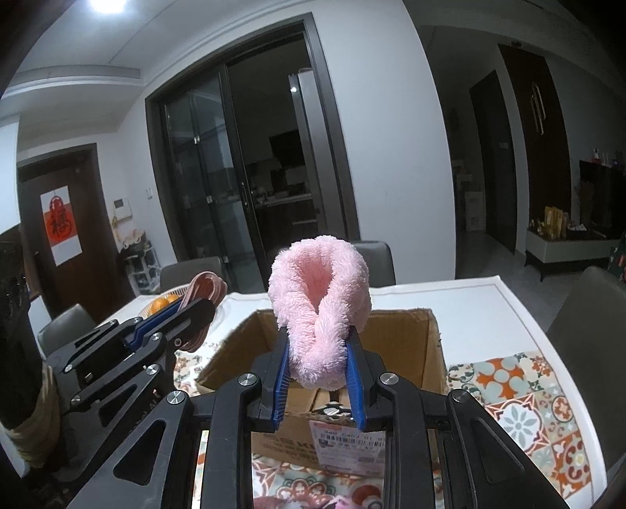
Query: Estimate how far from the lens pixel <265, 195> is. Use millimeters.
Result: 3757 mm from the camera.
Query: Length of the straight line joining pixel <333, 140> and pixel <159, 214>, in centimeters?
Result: Close to 155.1 cm.
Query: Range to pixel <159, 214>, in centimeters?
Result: Approximately 172.2 cm.
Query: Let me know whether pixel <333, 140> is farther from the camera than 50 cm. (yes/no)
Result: yes
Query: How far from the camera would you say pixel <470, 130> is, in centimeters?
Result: Roughly 241.6 cm.
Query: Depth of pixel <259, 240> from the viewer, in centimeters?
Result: I'd say 169.3 cm.
